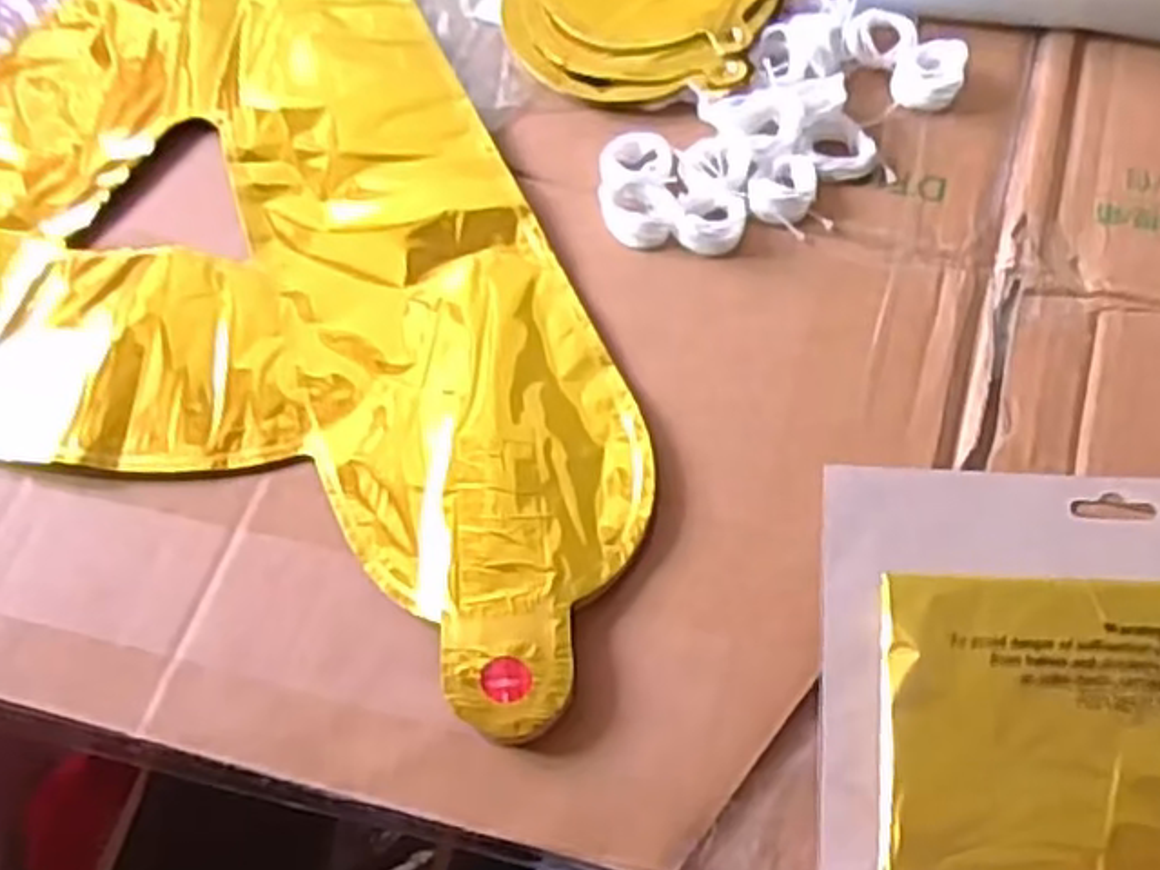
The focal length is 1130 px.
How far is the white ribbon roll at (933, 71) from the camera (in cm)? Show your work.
Edge pixels: (889, 76), (966, 76)
Actual span: about 3.2 cm
Span in the image = 966 - 889 = 77 px
Depth = focal length * actual span / span in the image = 1130 * 3.2 / 77 = 47.0 cm
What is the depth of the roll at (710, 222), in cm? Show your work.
Edge pixels: (674, 222), (747, 222)
Actual span: about 2.8 cm
Span in the image = 747 - 674 = 73 px
Depth = focal length * actual span / span in the image = 1130 * 2.8 / 73 = 43.3 cm
